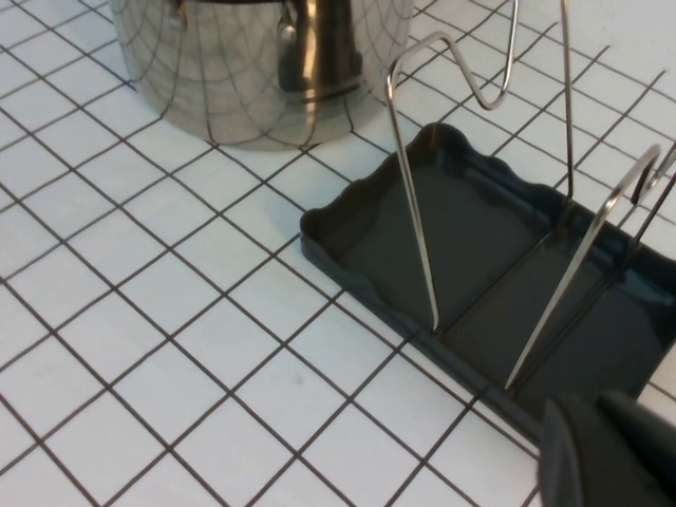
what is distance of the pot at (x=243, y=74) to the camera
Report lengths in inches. 15.1 inches
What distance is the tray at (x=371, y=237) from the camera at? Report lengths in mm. 403 millimetres
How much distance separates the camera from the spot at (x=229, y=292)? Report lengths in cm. 37.5 centimetres
